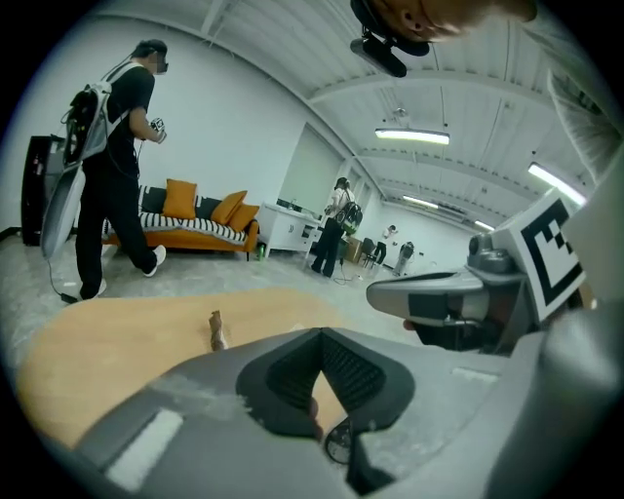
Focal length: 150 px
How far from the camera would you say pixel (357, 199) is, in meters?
About 4.216 m

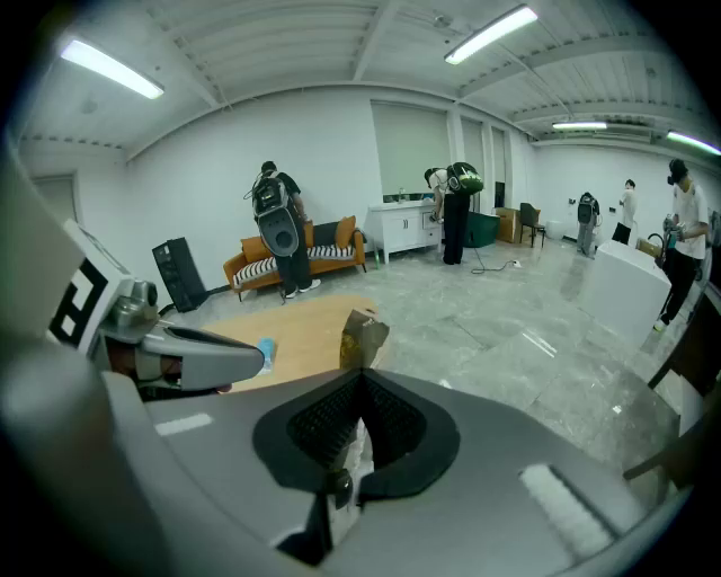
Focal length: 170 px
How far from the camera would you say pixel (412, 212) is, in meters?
About 2.139 m

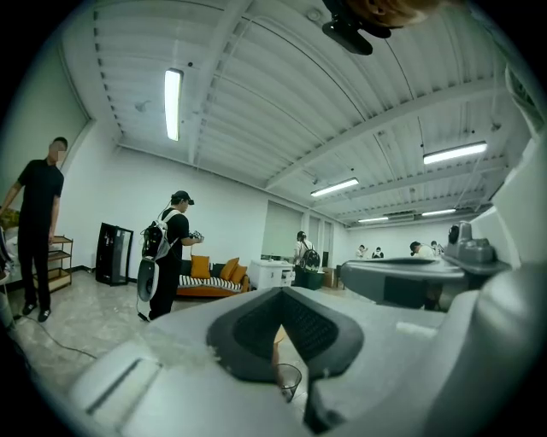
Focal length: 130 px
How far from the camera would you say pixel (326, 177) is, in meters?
About 2.797 m

